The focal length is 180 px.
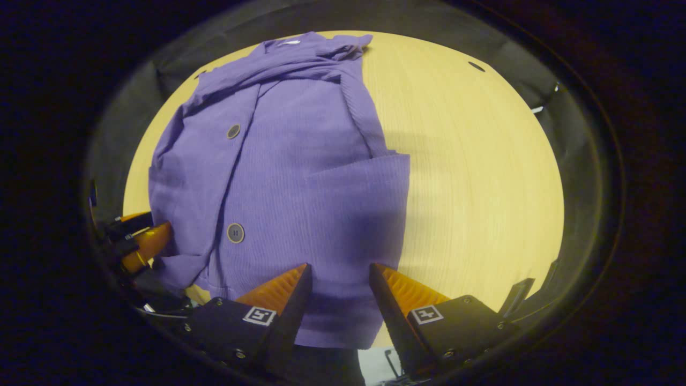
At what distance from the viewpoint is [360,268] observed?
13.3 centimetres

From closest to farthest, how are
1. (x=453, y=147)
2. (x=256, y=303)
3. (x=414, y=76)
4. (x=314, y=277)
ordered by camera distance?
1. (x=256, y=303)
2. (x=314, y=277)
3. (x=453, y=147)
4. (x=414, y=76)

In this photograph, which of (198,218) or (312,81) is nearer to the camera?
(198,218)

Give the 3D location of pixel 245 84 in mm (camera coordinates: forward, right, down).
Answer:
(166, -141, -182)

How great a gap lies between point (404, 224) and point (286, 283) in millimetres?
107

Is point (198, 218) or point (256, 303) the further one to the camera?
point (198, 218)

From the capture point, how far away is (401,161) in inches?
5.46

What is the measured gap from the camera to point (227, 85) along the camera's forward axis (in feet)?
0.509

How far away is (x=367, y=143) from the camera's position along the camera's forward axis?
0.150m

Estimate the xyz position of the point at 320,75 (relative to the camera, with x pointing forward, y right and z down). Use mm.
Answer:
(172, -30, -180)

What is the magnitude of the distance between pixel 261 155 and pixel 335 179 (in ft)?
0.263

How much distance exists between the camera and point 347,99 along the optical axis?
161 mm

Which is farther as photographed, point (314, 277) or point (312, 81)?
point (312, 81)

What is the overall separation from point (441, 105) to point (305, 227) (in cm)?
23.7

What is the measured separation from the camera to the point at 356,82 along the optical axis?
164 millimetres

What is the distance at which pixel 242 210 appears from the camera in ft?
0.464

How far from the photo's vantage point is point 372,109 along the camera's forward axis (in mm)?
159

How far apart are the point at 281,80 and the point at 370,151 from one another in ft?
0.582

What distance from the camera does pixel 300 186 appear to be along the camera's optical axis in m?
0.144

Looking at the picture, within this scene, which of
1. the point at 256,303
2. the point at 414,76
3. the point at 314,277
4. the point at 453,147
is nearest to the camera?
the point at 256,303

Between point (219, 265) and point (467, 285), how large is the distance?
0.828 feet

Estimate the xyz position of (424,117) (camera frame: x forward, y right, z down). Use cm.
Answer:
(16.8, 9.6, -10.6)

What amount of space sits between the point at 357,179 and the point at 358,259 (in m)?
0.074
